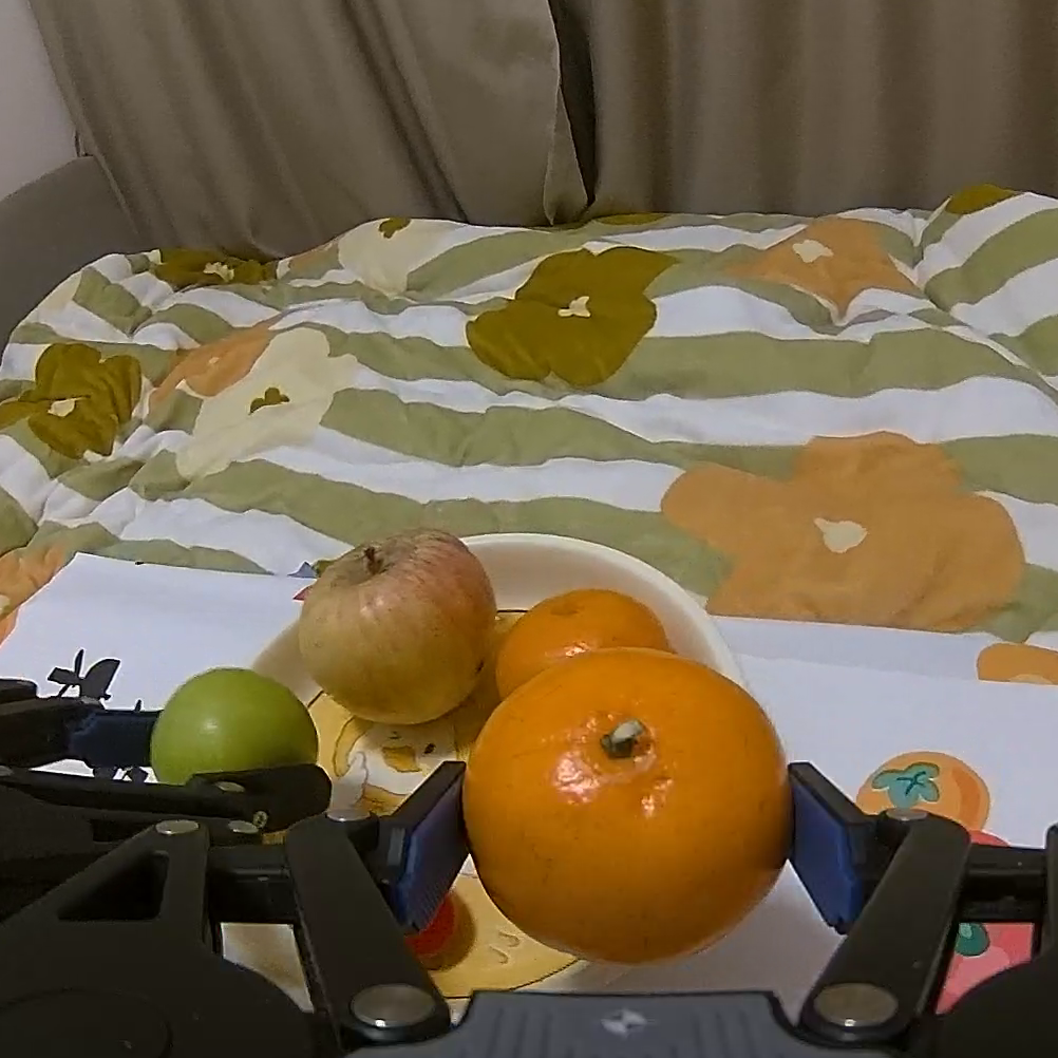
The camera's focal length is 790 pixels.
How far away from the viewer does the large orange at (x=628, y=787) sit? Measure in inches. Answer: 4.3 inches
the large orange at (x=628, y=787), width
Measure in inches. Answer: 2.0 inches
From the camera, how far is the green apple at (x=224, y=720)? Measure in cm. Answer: 21.0 centimetres
